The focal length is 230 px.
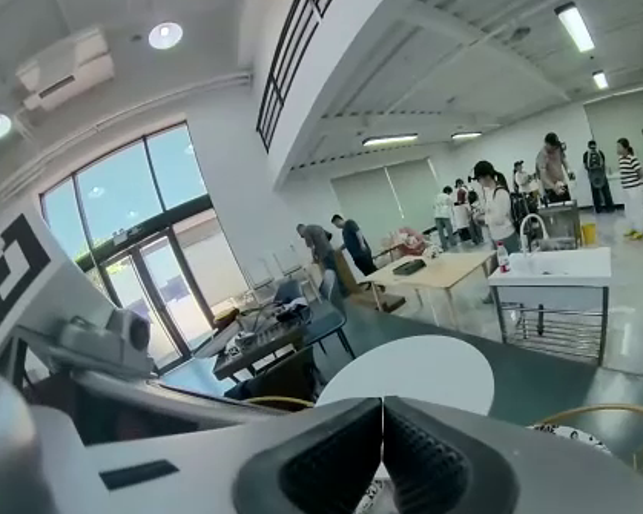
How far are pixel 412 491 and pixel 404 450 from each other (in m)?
0.019

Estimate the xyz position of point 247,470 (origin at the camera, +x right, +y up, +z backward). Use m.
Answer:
(-0.024, -0.056, -0.049)

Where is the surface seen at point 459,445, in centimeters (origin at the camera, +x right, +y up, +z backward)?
(4.0, -5.9, -4.9)

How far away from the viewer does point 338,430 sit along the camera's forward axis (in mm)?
73

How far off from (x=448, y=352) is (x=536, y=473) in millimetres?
645

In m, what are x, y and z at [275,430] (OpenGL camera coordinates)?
(-0.019, -0.059, -0.070)

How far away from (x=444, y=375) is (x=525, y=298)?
2.915ft

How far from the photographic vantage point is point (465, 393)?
39.1 cm

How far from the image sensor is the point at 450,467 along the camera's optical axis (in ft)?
0.156

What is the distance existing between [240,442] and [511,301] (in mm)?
1449

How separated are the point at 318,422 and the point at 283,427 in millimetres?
13

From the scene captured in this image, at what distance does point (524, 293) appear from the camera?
0.915 m

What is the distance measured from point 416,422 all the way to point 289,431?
0.049m

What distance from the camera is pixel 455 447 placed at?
0.163 ft

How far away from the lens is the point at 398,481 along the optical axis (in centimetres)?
7.5

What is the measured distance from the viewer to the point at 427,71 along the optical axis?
79.96 inches

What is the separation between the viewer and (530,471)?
28 millimetres

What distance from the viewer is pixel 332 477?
0.219 feet
